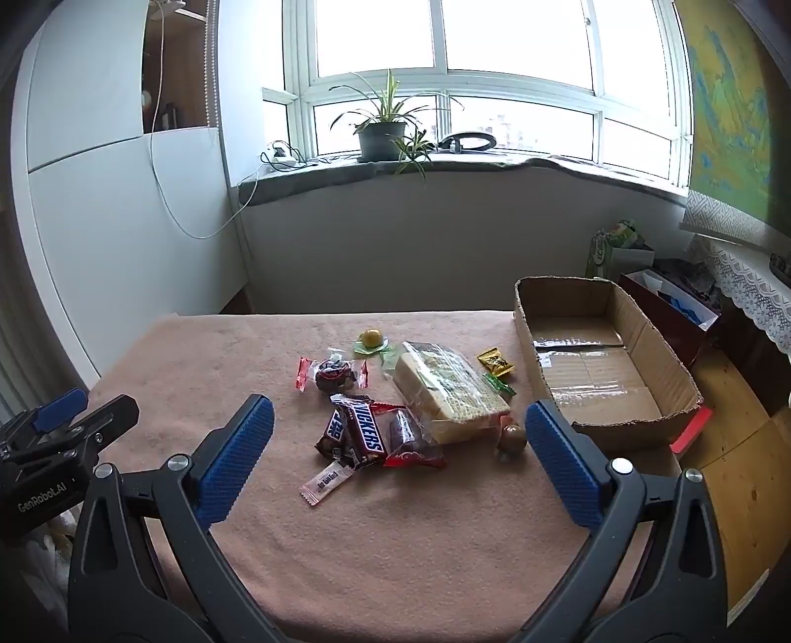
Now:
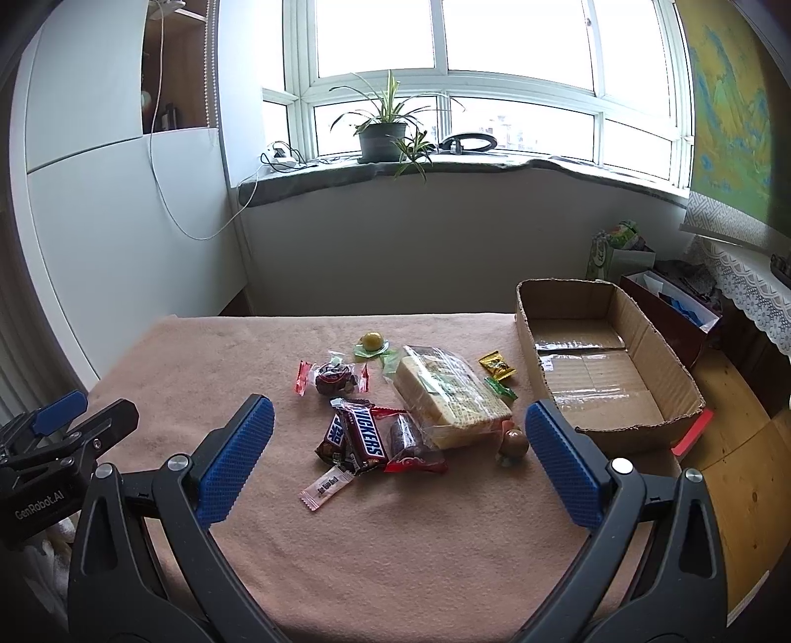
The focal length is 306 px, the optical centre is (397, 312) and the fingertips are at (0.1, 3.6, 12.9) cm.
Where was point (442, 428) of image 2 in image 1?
[441, 423]
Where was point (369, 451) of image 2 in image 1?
[368, 446]
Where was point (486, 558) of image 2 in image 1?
[485, 552]
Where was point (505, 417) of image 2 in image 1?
[503, 413]
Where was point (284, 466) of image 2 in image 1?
[285, 461]
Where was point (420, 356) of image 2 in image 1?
[419, 353]
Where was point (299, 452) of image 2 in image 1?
[300, 447]
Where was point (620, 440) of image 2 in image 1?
[618, 436]
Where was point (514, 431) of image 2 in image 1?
[513, 426]
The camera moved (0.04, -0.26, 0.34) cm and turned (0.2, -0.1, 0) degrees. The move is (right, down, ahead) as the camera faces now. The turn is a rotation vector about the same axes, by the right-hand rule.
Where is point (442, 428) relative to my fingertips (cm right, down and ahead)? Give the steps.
Match in image 1: (441, 423)
Lens distortion: small
Without the rotation = (441, 423) rotated by (-0.2, 0.1, 0) degrees = (442, 424)
Parallax in y = 424 − 428 = -4 px, too small to triangulate
Estimated depth ≈ 22.9 cm
Right of the camera ≈ 3.6 cm
Down from the camera ≈ 9.2 cm
From the fingertips = (right, down, depth) − fingertips = (3.6, 9.2, 22.9) − (0.1, 3.6, 12.9) = (3.5, 5.6, 10.0) cm
Between the fingers? no
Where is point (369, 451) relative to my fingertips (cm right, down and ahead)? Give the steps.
Match in image 1: (368, 446)
Lens distortion: small
Without the rotation = (368, 446) rotated by (-0.2, 0.1, 0) degrees = (368, 447)
Parallax in y = 447 − 451 = -4 px, too small to triangulate
Estimated depth ≈ 23.5 cm
Right of the camera ≈ -2.3 cm
Down from the camera ≈ 11.6 cm
From the fingertips = (right, down, depth) − fingertips = (-2.3, 11.6, 23.5) − (0.1, 3.6, 12.9) = (-2.4, 8.0, 10.6) cm
Between the fingers? no
